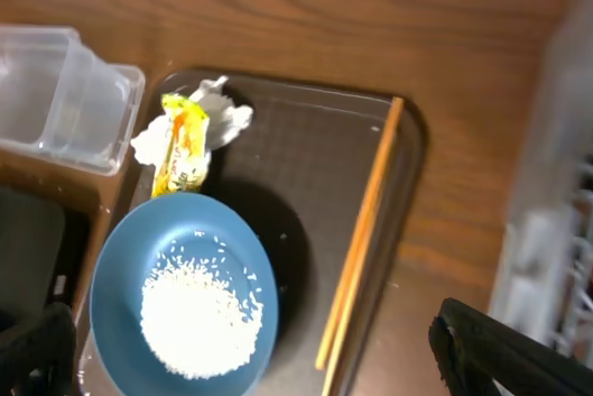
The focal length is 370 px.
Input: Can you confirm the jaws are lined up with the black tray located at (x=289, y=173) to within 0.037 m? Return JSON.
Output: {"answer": false}
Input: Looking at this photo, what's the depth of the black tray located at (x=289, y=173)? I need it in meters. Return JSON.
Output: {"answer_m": 0.354}
